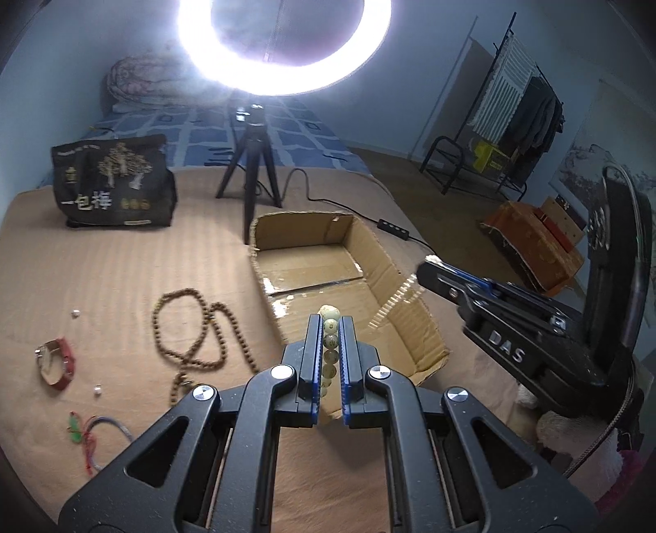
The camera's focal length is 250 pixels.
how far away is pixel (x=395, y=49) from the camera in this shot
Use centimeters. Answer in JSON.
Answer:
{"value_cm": 123.6}
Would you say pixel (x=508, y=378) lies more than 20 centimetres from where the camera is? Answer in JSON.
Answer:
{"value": true}
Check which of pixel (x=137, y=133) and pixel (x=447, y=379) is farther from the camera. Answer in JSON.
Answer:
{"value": "pixel (x=137, y=133)"}
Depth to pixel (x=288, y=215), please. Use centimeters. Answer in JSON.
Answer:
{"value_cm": 34.1}
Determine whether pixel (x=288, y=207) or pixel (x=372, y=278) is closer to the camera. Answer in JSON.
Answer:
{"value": "pixel (x=372, y=278)"}
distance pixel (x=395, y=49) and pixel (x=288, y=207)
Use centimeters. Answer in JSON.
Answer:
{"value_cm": 162.4}
